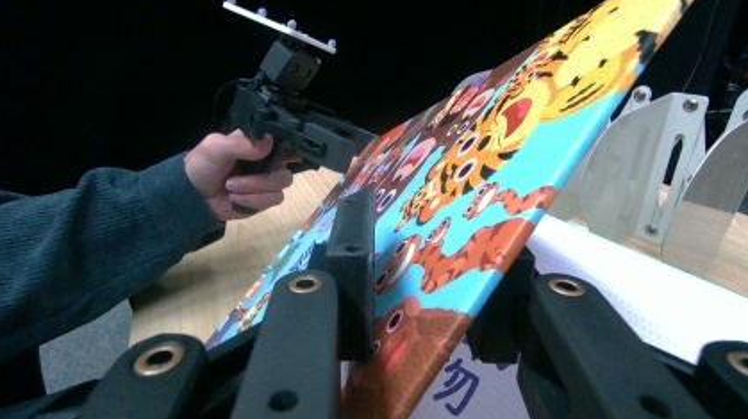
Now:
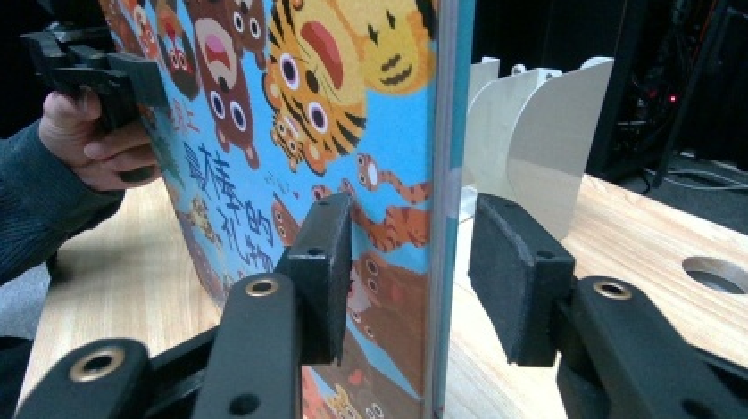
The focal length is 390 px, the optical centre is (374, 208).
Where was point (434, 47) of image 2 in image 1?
moved
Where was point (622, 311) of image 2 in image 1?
on the gripper
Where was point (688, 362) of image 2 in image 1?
on the gripper
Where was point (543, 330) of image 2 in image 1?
on the gripper
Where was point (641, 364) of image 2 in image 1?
on the gripper
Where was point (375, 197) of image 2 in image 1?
moved
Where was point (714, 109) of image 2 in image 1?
out of view
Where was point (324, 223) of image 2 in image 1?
on the gripper
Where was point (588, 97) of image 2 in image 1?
out of view
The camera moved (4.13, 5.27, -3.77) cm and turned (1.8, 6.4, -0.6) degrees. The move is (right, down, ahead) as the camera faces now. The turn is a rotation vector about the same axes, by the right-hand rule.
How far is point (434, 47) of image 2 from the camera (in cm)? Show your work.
In image 1: it moved, so can't triangulate
Depth by eye ≈ 7.3 cm
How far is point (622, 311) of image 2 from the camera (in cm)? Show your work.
In image 1: it moves with the camera, so can't triangulate
Depth by eye ≈ 6.2 cm
